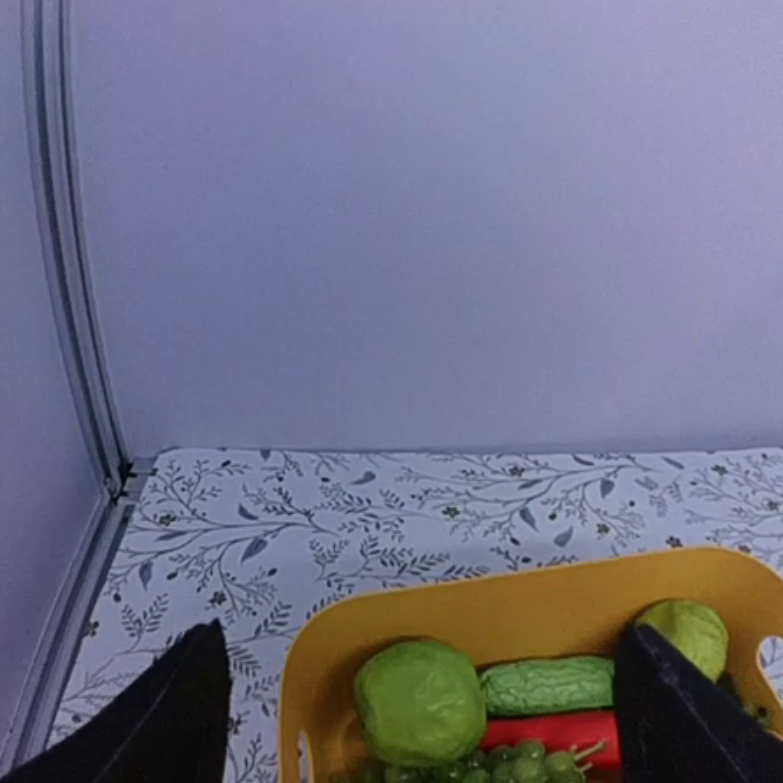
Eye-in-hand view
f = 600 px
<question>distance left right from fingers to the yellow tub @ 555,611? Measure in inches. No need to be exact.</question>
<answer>3 in to the right</answer>
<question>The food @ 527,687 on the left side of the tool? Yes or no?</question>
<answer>no</answer>
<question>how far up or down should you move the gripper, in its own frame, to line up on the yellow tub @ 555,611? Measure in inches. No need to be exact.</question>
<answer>8 in down</answer>
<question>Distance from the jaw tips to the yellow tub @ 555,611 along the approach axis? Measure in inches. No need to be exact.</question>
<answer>roughly 7 in</answer>
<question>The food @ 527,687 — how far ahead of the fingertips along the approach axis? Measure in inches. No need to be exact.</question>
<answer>roughly 6 in</answer>
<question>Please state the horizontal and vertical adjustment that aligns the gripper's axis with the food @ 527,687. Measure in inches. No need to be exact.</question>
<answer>3 in to the right, then 10 in down</answer>
